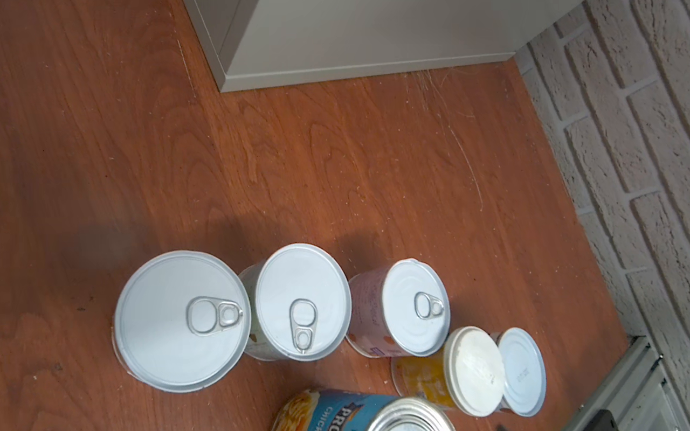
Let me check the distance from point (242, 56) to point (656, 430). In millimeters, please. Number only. 763
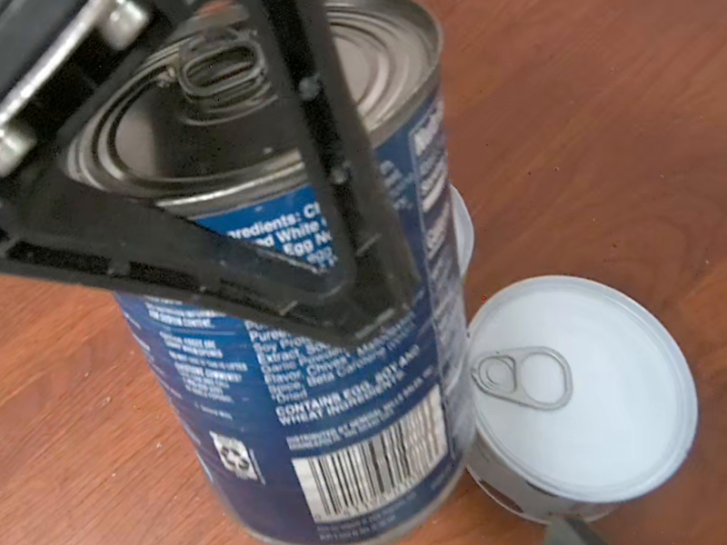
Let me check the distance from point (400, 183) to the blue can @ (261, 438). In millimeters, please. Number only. 61
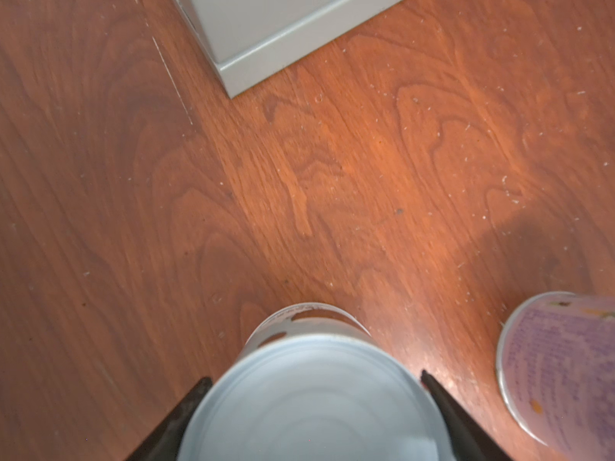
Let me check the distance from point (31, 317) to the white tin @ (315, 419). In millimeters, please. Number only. 149
